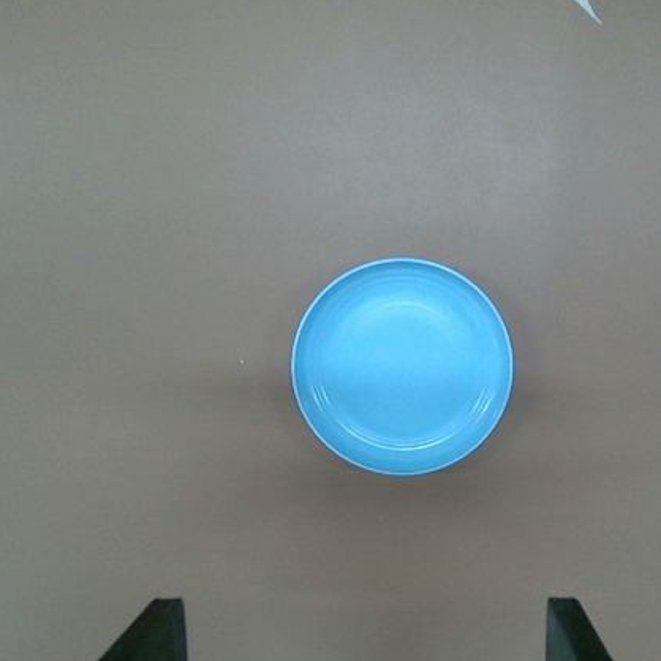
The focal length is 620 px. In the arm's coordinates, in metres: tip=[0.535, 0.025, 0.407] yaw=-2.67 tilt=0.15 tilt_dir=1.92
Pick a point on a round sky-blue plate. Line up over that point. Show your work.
Round sky-blue plate: pixel (404, 358)
Going straight down, the gripper lands at: (402, 344)
Error right in the image ~ 0.002 m
Error up in the image ~ -0.012 m
Image right, in the arm's axes = (cos(yaw), sin(yaw)) = (cos(-2.67), sin(-2.67)) = (-0.891, -0.454)
Image up, in the arm's axes = (-sin(yaw), cos(yaw)) = (0.454, -0.891)
Move = error right * image right + error up * image up = 0.002 * (-0.891, -0.454) + (-0.012) * (0.454, -0.891) = (-0.007, 0.010) m
Target = tip + move = (0.535, 0.025) + (-0.007, 0.010) = (0.528, 0.035) m
Distance to move = sqrt((-0.007)**2 + 0.010**2) = 0.012 m
Lined up to begin with (within 0.02 m)? 0.012 < 0.02, so yes
